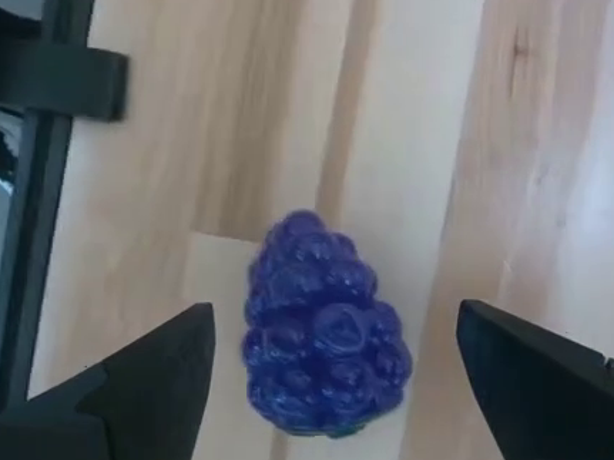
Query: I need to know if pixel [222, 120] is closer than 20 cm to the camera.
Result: Yes
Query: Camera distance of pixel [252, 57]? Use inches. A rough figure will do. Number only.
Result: 7
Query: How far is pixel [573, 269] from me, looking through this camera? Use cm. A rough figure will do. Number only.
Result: 15
